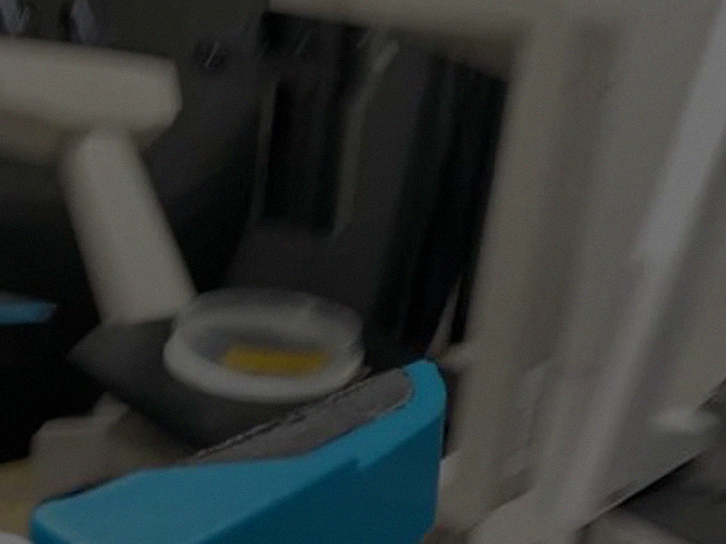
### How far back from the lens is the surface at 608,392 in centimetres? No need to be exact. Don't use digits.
Thirty-four centimetres

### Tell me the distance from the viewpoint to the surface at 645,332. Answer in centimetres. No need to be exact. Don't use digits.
Thirty-four centimetres

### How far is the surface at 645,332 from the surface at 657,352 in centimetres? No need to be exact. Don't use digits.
Two centimetres

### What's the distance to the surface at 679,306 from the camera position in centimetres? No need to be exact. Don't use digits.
Thirty-six centimetres

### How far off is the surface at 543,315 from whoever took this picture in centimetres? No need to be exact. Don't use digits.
Thirty-three centimetres

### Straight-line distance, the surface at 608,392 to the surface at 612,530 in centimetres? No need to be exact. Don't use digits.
Seven centimetres

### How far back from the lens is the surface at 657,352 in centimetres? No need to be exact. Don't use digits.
Thirty-six centimetres

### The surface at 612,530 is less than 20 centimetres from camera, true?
No

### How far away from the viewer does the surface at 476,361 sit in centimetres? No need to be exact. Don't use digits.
Thirty-four centimetres

